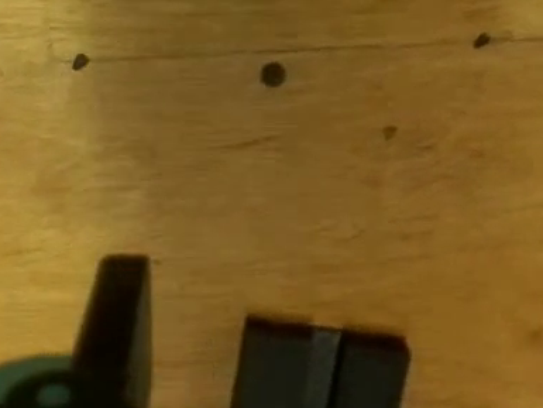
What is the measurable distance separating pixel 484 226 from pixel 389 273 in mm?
40

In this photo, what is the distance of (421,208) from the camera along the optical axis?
1.305 ft

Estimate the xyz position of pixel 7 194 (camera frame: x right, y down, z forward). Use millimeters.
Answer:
(-98, -4, 380)

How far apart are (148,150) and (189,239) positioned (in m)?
0.038

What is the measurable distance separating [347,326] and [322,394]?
28 millimetres

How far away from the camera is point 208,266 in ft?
1.299

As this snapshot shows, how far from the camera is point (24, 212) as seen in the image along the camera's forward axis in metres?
0.383

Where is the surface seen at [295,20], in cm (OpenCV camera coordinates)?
(0.8, -6.7, 37.2)

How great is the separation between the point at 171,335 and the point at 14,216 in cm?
7.6

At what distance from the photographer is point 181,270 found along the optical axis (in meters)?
0.395

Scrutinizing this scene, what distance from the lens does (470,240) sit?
40.4cm

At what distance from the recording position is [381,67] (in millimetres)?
381

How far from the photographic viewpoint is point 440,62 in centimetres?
38.3

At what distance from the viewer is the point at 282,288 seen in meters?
0.402

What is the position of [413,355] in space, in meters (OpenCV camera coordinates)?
(0.056, 0.060, 0.416)

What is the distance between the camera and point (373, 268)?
15.87 inches
